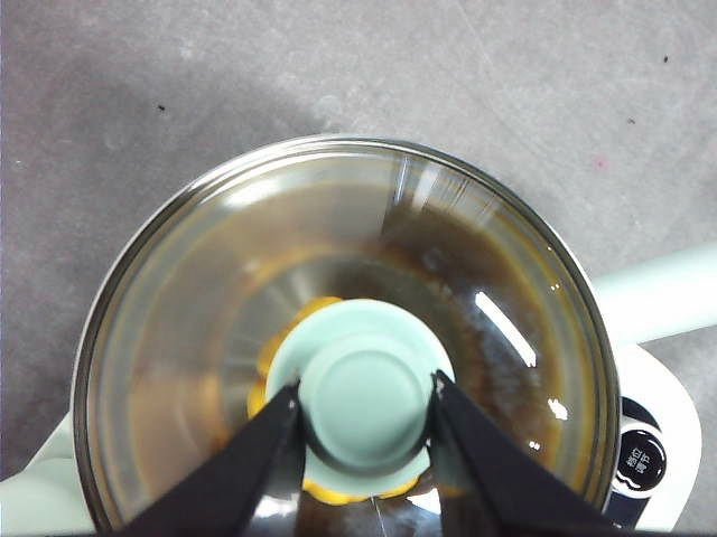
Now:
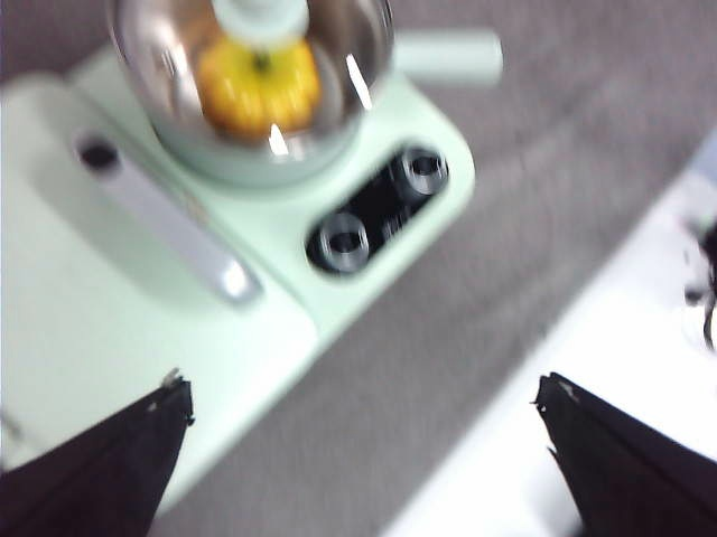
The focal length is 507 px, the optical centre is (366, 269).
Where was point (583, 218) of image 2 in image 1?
out of view
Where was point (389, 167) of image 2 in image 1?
hidden
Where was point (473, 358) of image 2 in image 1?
out of view
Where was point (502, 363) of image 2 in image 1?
out of view
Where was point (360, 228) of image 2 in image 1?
out of view
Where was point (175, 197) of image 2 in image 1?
out of view
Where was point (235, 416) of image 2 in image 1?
out of view
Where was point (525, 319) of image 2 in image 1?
out of view
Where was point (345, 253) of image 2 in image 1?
out of view
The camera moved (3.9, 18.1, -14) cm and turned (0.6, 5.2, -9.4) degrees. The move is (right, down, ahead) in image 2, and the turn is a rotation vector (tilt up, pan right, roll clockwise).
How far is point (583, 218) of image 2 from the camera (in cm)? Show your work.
Same point in image 1: out of view, so can't triangulate
Estimated depth ≈ 47.2 cm
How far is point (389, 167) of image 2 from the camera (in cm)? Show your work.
Same point in image 1: hidden, so can't triangulate
Estimated depth ≈ 38.2 cm
